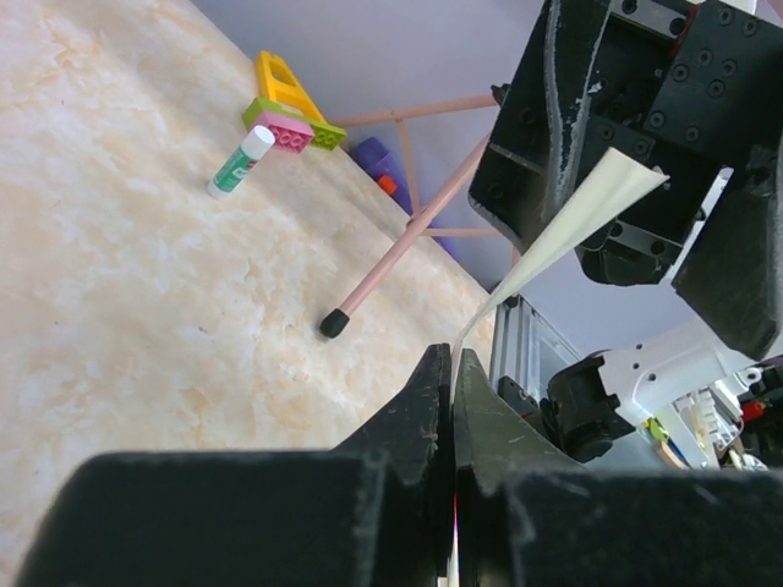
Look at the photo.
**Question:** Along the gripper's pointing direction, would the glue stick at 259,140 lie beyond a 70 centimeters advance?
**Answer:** No.

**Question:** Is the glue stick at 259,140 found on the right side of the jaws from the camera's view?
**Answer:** No.

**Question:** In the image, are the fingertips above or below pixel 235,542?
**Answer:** Above.

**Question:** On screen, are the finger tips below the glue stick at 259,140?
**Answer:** Yes.

